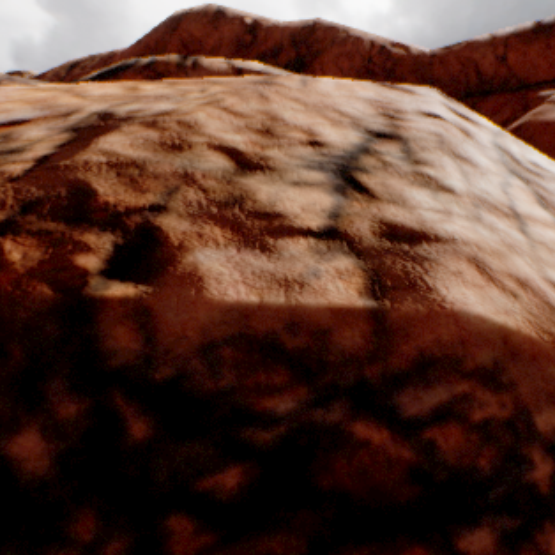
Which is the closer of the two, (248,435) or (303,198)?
(248,435)

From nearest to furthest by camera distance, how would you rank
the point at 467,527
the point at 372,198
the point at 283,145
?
1. the point at 467,527
2. the point at 372,198
3. the point at 283,145

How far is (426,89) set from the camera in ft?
17.6

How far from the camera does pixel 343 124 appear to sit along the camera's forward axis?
14.4ft

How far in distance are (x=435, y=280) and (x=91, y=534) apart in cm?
190

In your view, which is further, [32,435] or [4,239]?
[4,239]

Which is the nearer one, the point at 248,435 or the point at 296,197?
the point at 248,435

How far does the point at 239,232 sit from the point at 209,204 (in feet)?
1.00

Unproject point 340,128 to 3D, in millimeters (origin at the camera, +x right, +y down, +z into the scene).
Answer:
(472, -1084, 4321)

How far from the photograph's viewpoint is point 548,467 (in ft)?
8.30

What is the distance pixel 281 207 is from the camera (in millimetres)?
3173

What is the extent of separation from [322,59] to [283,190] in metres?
15.2

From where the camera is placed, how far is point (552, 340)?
2.74 meters

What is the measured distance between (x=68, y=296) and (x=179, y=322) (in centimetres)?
45

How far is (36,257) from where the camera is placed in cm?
249

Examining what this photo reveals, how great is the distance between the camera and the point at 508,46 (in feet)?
52.3

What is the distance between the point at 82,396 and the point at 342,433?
105 cm

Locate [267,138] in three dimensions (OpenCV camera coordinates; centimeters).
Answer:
(-6, -92, 395)

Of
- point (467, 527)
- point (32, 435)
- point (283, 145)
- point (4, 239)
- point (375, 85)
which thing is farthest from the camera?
point (375, 85)

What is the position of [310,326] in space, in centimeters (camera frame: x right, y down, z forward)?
(15, 22, 245)

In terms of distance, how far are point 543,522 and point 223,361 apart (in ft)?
5.39

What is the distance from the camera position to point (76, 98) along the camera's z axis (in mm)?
4957

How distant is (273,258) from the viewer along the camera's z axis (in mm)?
2733
